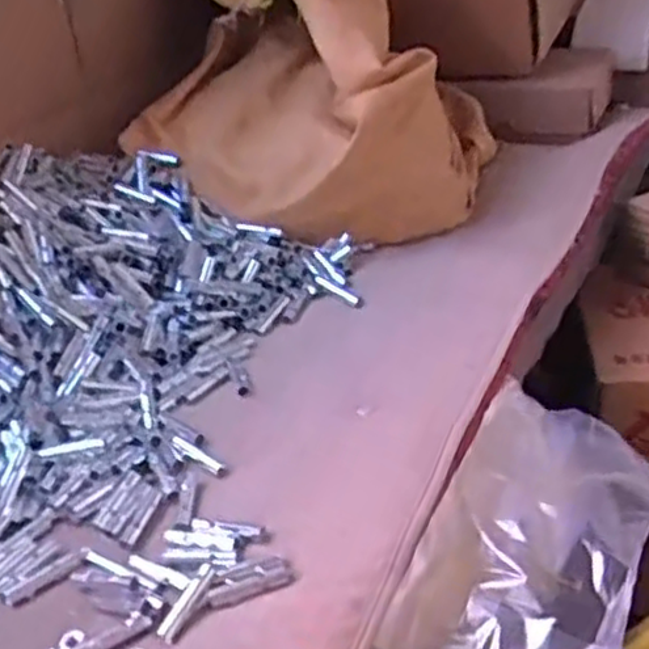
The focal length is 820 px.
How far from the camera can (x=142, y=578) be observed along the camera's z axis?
0.459m

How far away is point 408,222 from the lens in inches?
30.18

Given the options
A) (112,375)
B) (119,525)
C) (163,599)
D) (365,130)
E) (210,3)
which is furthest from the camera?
(210,3)

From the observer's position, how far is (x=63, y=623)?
1.440ft

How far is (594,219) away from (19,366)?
52.4 cm

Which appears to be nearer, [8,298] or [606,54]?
[8,298]

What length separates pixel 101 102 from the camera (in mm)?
842

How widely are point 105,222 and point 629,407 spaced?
47.2cm

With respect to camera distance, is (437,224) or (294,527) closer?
(294,527)

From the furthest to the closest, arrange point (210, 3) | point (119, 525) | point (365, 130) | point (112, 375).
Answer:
point (210, 3) → point (365, 130) → point (112, 375) → point (119, 525)

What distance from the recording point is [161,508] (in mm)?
503

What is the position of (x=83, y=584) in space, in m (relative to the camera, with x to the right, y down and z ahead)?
(-0.136, 0.147, 0.456)

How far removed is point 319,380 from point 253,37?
367mm

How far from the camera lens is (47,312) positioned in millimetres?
625

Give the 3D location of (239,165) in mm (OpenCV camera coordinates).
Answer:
(-76, -141, 733)

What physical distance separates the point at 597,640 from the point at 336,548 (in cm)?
14.7

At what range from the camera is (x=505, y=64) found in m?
0.882

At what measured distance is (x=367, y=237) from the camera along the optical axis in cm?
76.4

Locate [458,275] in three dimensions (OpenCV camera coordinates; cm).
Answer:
(11.5, -4.2, 72.2)

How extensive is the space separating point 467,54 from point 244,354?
44.8cm

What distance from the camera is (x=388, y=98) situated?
2.349 ft

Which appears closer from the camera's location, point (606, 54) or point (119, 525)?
point (119, 525)

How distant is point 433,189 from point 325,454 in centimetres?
32.5
